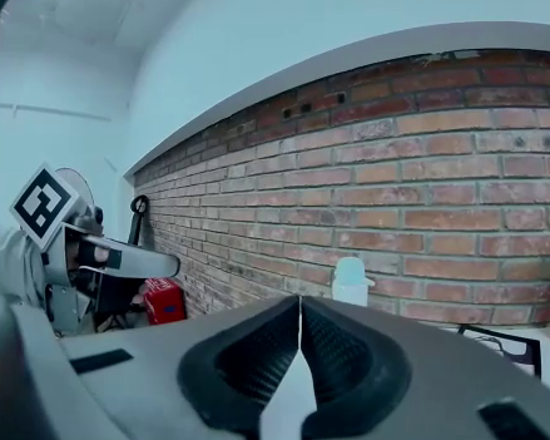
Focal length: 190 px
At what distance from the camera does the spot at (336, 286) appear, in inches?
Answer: 16.4 in
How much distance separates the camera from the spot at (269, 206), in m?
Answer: 0.653 m
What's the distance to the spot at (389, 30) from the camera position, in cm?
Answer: 22.5 cm
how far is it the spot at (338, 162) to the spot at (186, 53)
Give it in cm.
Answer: 105.0 cm
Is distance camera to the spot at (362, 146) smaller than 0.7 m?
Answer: yes
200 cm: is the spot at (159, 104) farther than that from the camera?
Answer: no
